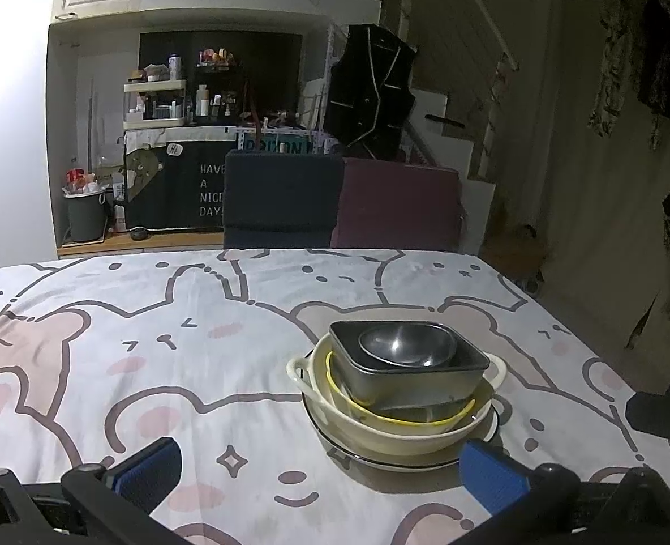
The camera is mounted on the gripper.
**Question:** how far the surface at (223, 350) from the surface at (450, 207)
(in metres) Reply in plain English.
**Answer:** The estimated distance from the surface at (450, 207) to the surface at (223, 350) is 2.11 m.

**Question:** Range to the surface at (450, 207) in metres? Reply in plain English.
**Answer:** The surface at (450, 207) is at a depth of 2.39 m.

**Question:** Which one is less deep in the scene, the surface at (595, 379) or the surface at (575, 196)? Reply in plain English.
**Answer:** Of the surface at (595, 379) and the surface at (575, 196), the lower depth value goes to the surface at (595, 379).

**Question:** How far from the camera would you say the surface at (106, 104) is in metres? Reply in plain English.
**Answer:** The depth of the surface at (106, 104) is 2.16 m.

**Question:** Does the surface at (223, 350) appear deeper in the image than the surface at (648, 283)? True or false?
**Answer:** False.

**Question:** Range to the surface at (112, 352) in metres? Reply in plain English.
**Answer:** Looking through the camera, the surface at (112, 352) is about 0.46 m away.

